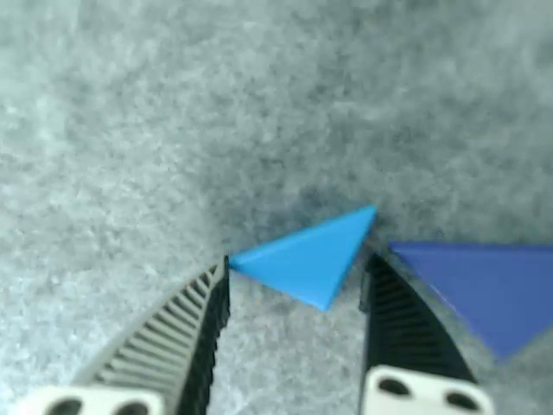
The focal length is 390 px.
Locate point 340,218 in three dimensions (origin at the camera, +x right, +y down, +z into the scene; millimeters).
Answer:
(18, 3, 107)

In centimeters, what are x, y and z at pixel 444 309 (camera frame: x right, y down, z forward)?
(5.4, 3.2, 12.5)

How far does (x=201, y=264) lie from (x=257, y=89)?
58 millimetres

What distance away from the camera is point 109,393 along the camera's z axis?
71 mm

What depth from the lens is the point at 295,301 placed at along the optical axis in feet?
0.422

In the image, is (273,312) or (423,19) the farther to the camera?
(273,312)

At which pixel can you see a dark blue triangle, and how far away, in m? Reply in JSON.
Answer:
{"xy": [484, 290], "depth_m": 0.115}

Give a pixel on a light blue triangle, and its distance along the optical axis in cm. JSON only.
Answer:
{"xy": [307, 254], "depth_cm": 10.9}

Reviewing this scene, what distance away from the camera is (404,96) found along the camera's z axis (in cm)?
11.0

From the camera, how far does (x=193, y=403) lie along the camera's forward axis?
8.0 centimetres

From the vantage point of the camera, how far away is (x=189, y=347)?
85 millimetres

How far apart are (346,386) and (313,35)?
0.371 feet

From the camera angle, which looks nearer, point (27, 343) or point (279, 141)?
point (279, 141)

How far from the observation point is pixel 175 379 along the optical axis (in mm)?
77

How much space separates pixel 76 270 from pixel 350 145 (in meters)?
0.099

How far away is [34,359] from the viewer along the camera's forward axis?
14.4 centimetres

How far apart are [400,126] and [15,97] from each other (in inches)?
4.52

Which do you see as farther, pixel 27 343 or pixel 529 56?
pixel 27 343

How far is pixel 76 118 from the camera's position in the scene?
4.62 inches
